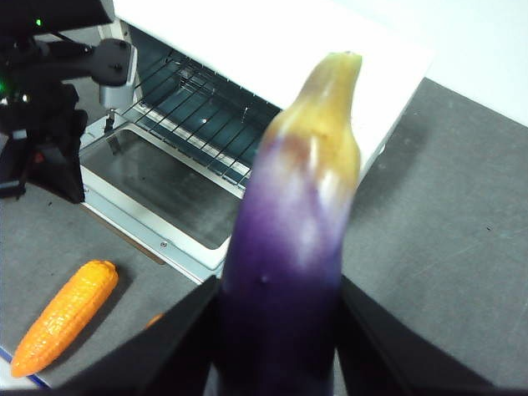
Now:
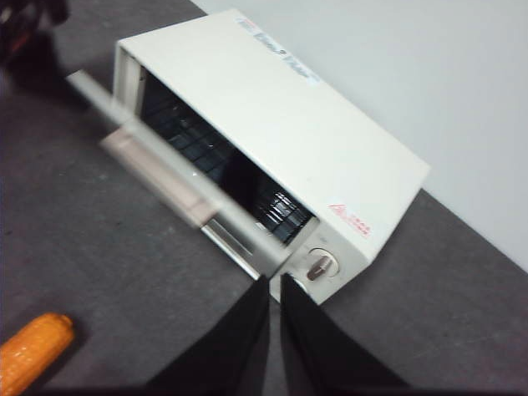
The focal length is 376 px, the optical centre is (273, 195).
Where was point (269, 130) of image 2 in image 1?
[249, 50]
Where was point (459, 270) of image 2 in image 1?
[500, 163]
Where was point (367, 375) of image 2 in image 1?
on the gripper
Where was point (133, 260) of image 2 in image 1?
[161, 208]
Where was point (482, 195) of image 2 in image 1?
[515, 80]
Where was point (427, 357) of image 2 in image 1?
[470, 253]
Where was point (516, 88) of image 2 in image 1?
out of view
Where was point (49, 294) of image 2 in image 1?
[94, 248]
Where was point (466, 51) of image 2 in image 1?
out of view
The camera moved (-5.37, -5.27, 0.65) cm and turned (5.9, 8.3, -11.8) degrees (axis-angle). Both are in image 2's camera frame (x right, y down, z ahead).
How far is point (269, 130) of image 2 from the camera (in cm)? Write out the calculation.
Match in image 1: (249, 50)
Lens distortion: small
With the camera's turn undone = (249, 50) rotated by (-5.9, -8.3, 11.8) degrees = (221, 84)
Parallax in x = 221 − 269 = -48 px
Pixels from centre = 221 − 273 = -52 px
Depth = (focal length × move right − pixels from centre × move ahead) ÷ parallax = (376 × (-5.37) − (-52) × 0.65) ÷ (-48) = (-2019.12 − (-33.8)) ÷ (-48) = -1985.32 ÷ (-48) = 41.4 cm
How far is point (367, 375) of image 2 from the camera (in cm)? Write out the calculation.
Match in image 1: it moves with the camera, so can't triangulate
Depth ≈ 6.8 cm
